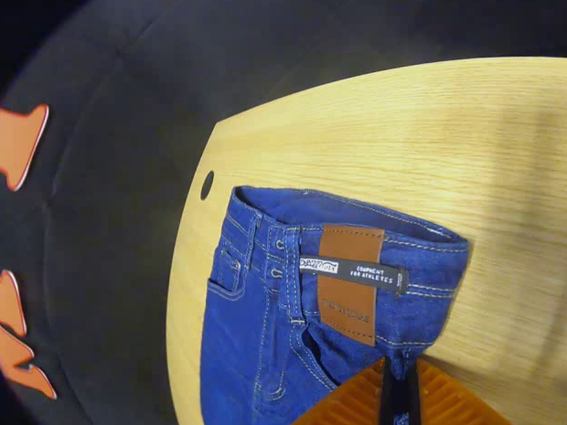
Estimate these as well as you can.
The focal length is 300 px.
which nearer the jeans @ 283,308 vs the waist @ 357,249 ... The waist.
dist the wooden worktop @ 540,181 to the jeans @ 283,308 ... 186 millimeters.
sensor-to-spot at 360,375 distance ... 112 millimeters.
sensor-to-wooden worktop @ 540,181 distance ... 98 millimeters.
measured distance the waist @ 357,249 to the spot at 409,114 ... 115 millimeters.
shallower of the spot at 473,128 and the spot at 293,91 ... The spot at 473,128.
camera range to the spot at 409,114 ... 183 millimeters.
the spot at 155,337 camera distance ... 668 millimeters.
